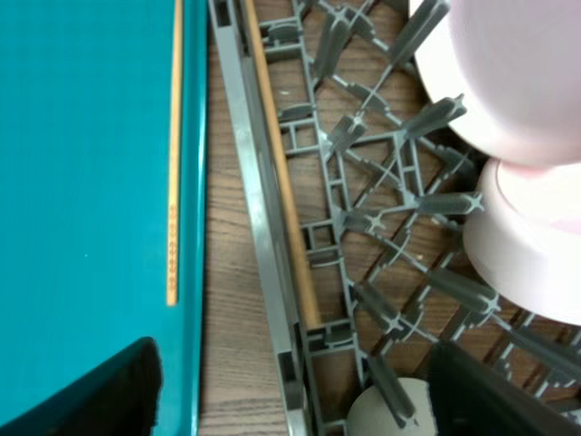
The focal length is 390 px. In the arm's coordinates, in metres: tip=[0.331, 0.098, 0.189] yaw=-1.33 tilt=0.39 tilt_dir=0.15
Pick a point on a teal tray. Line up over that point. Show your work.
Teal tray: at (39, 74)
Going straight down, the gripper lands at: (284, 254)
Error right in the picture ≈ -0.180 m
Error up in the picture ≈ 0.131 m
Picture right, in the arm's axes = (cos(yaw), sin(yaw)) = (cos(-1.33), sin(-1.33)) = (0.238, -0.971)
Picture up, in the arm's axes = (-sin(yaw), cos(yaw)) = (0.971, 0.238)
Move = error right × picture right + error up × picture up = -0.180 × (0.238, -0.971) + 0.131 × (0.971, 0.238) = (0.084, 0.206) m
Target = tip + move = (0.331, 0.098) + (0.084, 0.206) = (0.415, 0.304) m
Distance to move = √(0.084² + 0.206²) = 0.222 m
Lined up to begin with (within 0.02 m)? 0.222 ≥ 0.02, so no
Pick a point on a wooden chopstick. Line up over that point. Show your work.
Wooden chopstick: at (305, 291)
Going straight down, the gripper lands at: (284, 254)
Error right in the picture ≈ 0.013 m
Error up in the picture ≈ -0.021 m
Picture right, in the arm's axes = (cos(yaw), sin(yaw)) = (cos(-1.33), sin(-1.33)) = (0.238, -0.971)
Picture up, in the arm's axes = (-sin(yaw), cos(yaw)) = (0.971, 0.238)
Move = error right × picture right + error up × picture up = 0.013 × (0.238, -0.971) + (-0.021) × (0.971, 0.238) = (-0.017, -0.018) m
Target = tip + move = (0.331, 0.098) + (-0.017, -0.018) = (0.314, 0.080) m
Distance to move = √((-0.017)² + (-0.018)²) = 0.025 m
Lined up to begin with (within 0.02 m)? 0.025 ≥ 0.02, so no
